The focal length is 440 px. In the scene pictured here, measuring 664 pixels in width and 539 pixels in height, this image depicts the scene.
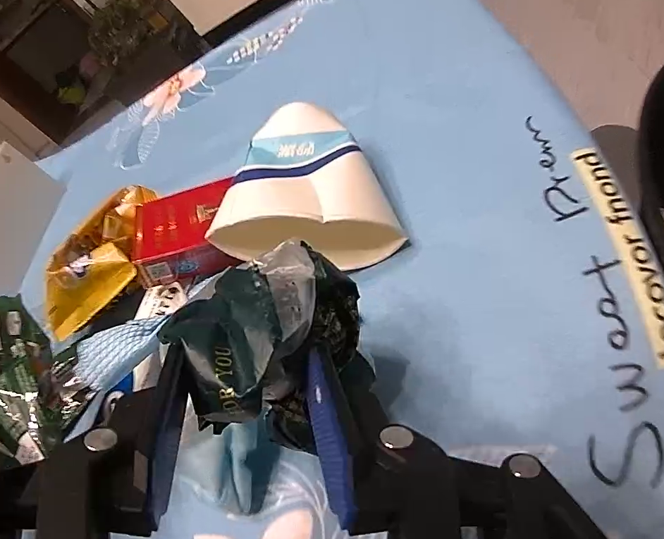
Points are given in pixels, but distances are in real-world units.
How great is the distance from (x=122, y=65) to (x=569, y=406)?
2.067m

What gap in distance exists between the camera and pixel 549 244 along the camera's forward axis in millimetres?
175

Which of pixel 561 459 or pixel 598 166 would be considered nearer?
pixel 561 459

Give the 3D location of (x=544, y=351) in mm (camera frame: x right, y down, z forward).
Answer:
(85, 33, 155)

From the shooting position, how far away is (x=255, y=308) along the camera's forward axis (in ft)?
0.400

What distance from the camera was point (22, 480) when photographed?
0.207 feet

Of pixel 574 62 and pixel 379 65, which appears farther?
pixel 574 62

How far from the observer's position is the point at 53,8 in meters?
2.643

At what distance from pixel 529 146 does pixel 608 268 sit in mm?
79

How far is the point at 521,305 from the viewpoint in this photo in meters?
0.169

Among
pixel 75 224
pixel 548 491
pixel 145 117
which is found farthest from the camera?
pixel 145 117

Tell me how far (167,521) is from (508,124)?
0.917 ft

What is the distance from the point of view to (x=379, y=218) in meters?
0.198

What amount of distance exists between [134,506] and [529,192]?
198mm

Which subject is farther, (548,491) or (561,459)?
(561,459)

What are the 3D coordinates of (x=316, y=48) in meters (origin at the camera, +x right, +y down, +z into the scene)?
(-0.007, -0.201, 0.360)

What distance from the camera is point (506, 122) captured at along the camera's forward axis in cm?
21.7

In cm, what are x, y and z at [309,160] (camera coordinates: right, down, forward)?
(-1.1, -5.6, 22.0)

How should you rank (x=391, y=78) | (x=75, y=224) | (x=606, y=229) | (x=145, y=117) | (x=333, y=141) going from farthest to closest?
1. (x=145, y=117)
2. (x=75, y=224)
3. (x=391, y=78)
4. (x=333, y=141)
5. (x=606, y=229)

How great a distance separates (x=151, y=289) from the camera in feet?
0.848

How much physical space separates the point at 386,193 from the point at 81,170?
49.1 cm

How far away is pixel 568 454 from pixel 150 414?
13.9cm

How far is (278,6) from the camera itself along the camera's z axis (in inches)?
62.99
